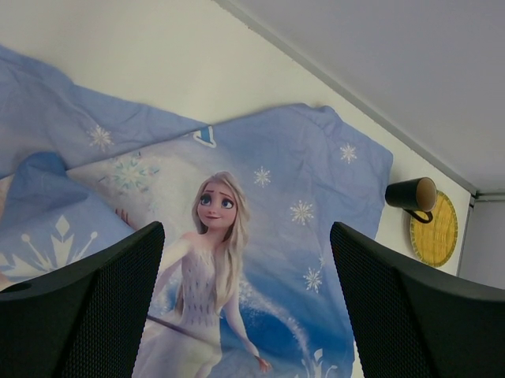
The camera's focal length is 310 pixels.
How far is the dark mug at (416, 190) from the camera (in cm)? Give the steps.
Physical size ≈ 7.5 cm
Edges: (406, 210), (424, 177)
Size in the image = √((424 − 406)² + (210 − 177)²) = 38 px
Distance = focal length × physical size ÷ size in the image = 310 × 7.5 ÷ 38 = 61.2 cm
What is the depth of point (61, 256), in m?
0.295
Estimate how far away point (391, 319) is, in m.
0.089
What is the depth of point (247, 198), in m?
0.486
